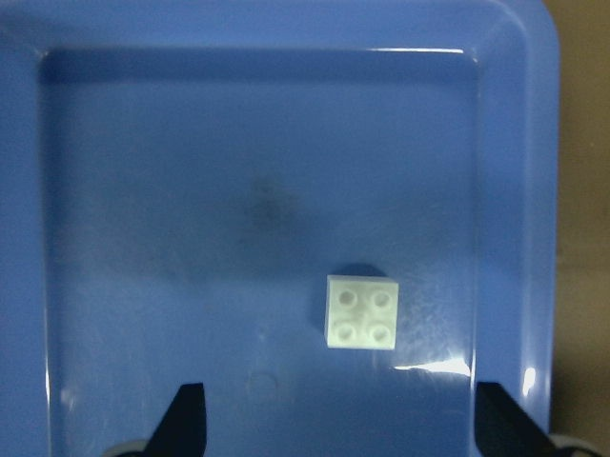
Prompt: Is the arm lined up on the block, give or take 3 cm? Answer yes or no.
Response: Yes

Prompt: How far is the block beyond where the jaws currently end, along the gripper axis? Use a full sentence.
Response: Ignoring sideways offset, the block is ahead of the fingertips along the tool axis by 7.5 cm.

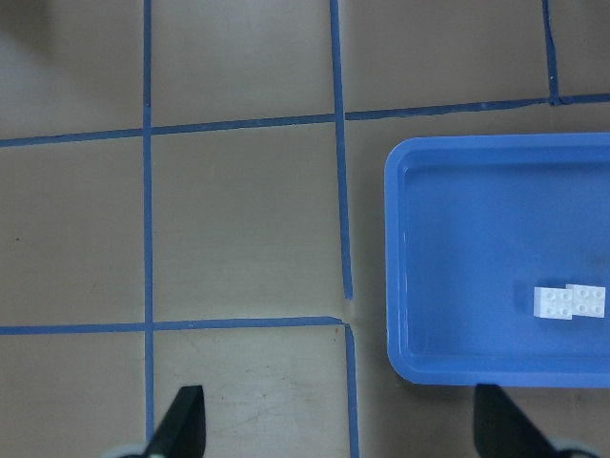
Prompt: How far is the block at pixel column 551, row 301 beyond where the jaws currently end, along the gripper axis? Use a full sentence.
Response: Ignoring sideways offset, the block at pixel column 551, row 301 is ahead of the fingertips along the tool axis by 30.3 cm.

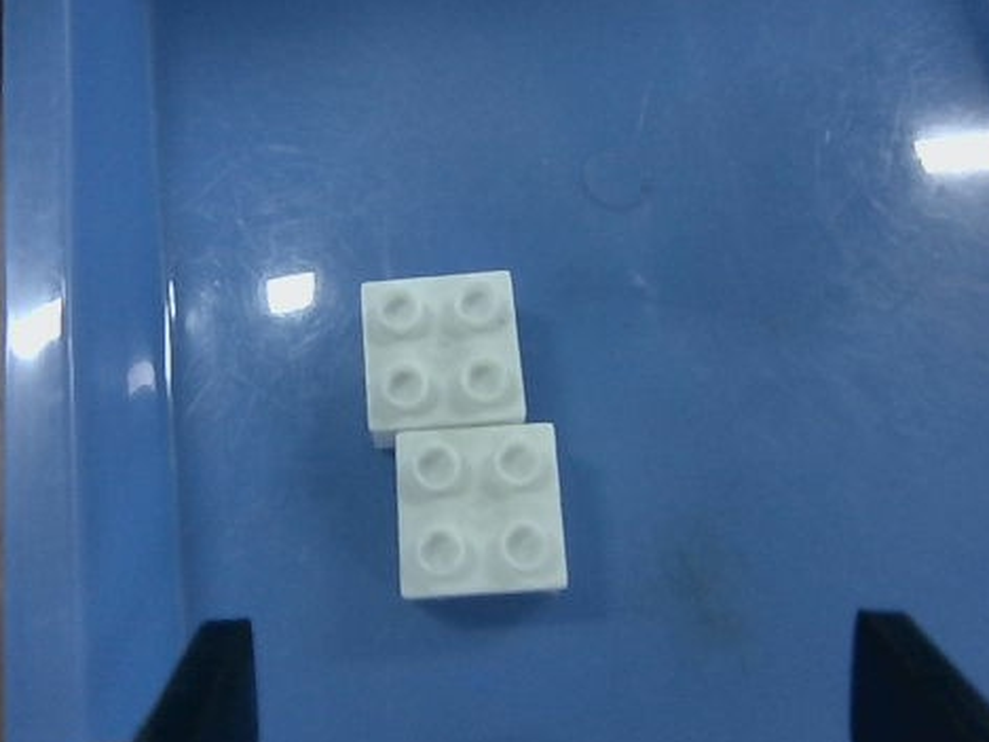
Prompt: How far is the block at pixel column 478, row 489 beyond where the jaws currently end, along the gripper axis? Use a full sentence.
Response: Ignoring sideways offset, the block at pixel column 478, row 489 is ahead of the fingertips along the tool axis by 3.2 cm.

